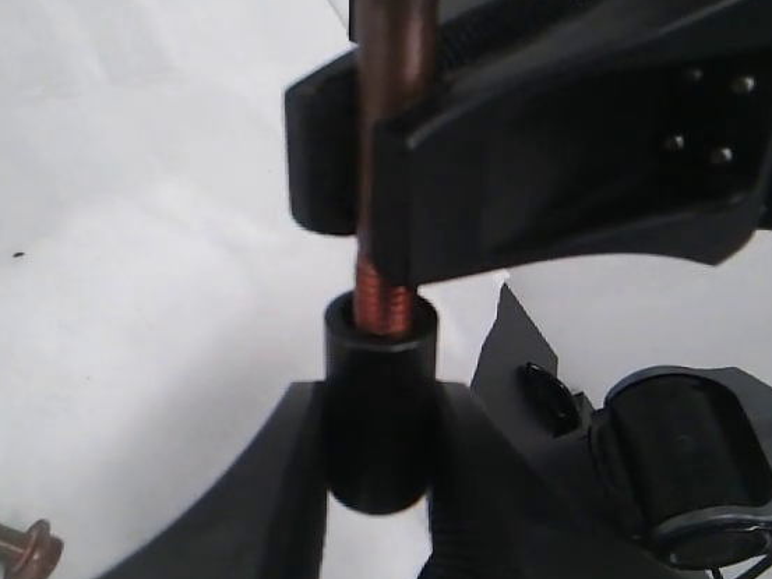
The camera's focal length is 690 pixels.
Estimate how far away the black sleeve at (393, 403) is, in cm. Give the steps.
Actual size: about 1.7 cm
Endpoints: (321, 403), (436, 403)
Size in pixels = 436 - 321 = 115 px
Depth = focal length * actual size / size in pixels = 690 * 1.7 / 115 = 10.2 cm
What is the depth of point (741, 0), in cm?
8.9
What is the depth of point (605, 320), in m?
0.69
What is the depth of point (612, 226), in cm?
10.0
